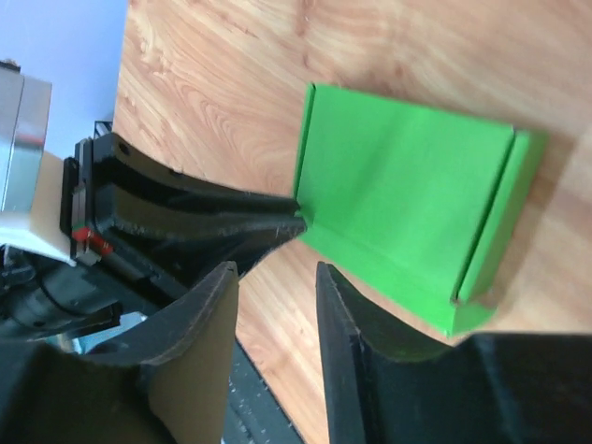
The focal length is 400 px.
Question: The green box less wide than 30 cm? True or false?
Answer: True.

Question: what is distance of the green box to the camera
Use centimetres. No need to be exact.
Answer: 20 cm.

